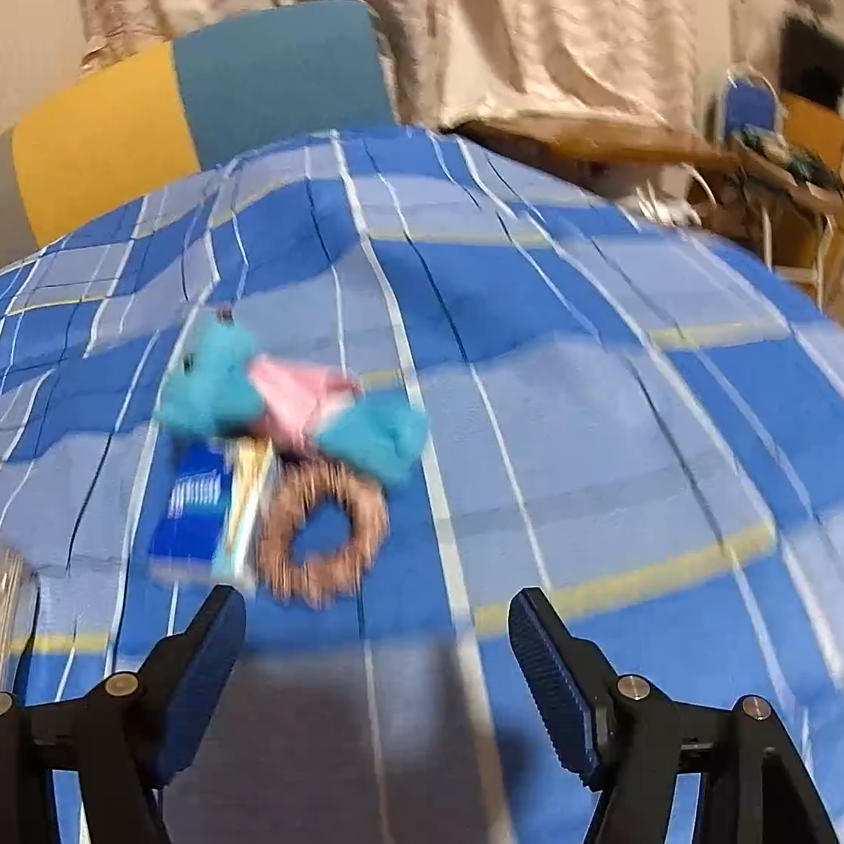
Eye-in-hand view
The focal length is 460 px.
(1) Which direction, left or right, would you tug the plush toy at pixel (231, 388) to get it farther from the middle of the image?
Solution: Left
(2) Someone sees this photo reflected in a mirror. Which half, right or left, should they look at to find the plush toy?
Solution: Right
